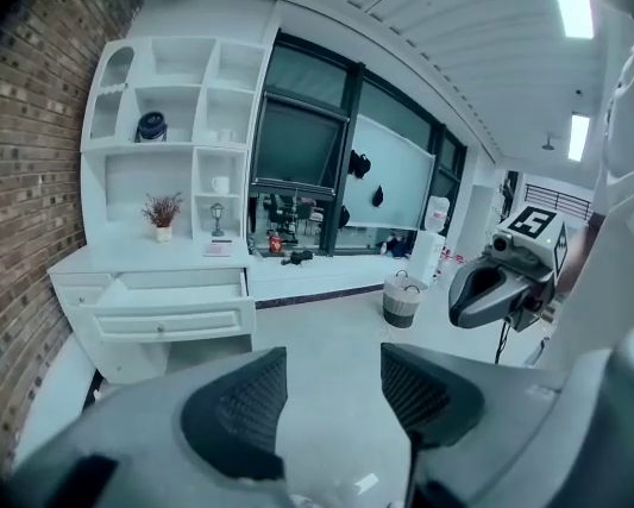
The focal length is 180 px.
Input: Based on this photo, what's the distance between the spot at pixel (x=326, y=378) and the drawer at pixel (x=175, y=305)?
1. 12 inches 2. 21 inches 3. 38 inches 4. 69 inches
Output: 3
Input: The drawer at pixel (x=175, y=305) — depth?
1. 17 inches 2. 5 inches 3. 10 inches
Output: 1
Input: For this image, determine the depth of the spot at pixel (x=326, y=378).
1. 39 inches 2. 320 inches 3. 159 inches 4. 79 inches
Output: 1
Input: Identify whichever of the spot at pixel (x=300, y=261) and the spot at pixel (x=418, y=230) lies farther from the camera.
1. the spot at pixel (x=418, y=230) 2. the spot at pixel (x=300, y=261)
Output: 1
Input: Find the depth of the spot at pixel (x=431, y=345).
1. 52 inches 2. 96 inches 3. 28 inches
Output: 1
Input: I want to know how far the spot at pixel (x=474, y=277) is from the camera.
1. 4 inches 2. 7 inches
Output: 2
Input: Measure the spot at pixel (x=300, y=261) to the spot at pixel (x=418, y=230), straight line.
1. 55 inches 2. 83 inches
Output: 2
